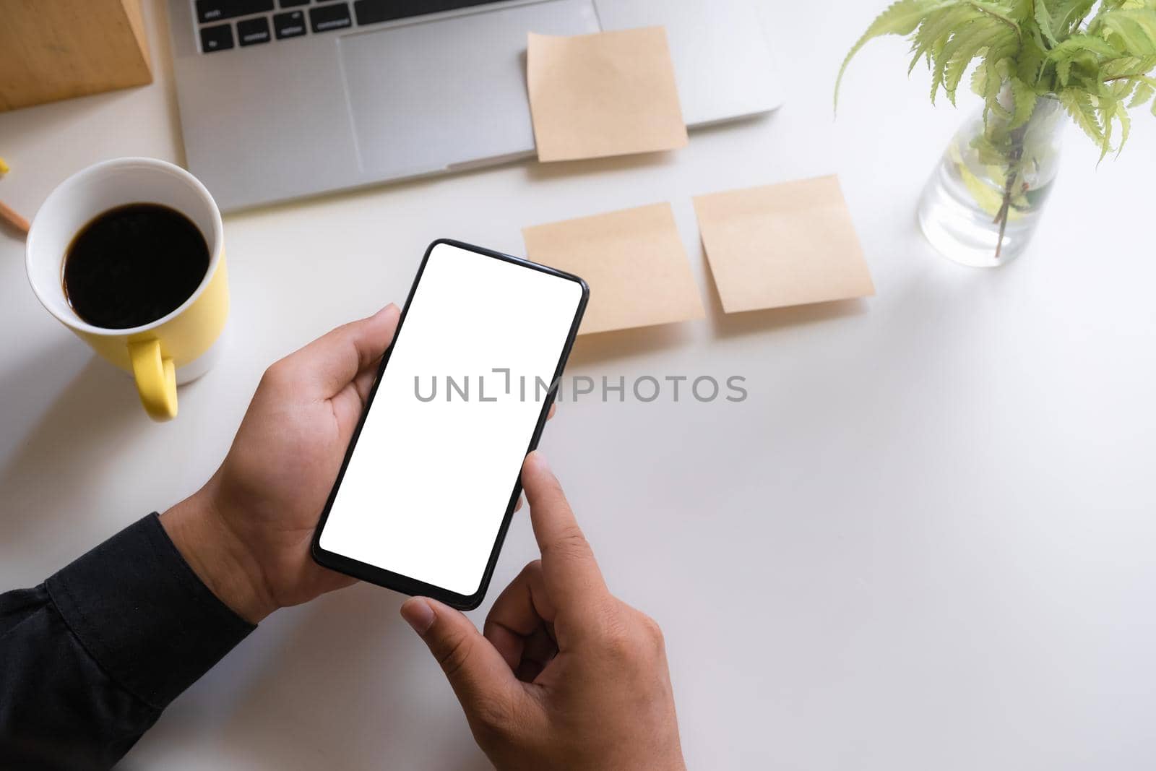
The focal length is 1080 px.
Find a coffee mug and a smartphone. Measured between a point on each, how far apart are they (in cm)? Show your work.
Coffee mug: at (169, 332), depth ~ 46.1 cm
Smartphone: at (451, 423), depth ~ 48.6 cm
Gap in the image plane ~ 12.4 cm
Depth gap = 48.6 - 46.1 = 2.5 cm
Straight-line distance = sqrt(gap in the image plane**2 + depth gap**2) = sqrt(12.4**2 + 2.5**2) = 12.6 cm
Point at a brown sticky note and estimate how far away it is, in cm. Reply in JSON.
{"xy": [783, 245], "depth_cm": 55.1}
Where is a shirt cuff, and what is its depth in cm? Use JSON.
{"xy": [144, 614], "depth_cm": 45.8}
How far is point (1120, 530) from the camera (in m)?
0.518
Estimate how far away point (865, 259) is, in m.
0.559
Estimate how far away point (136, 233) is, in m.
0.486
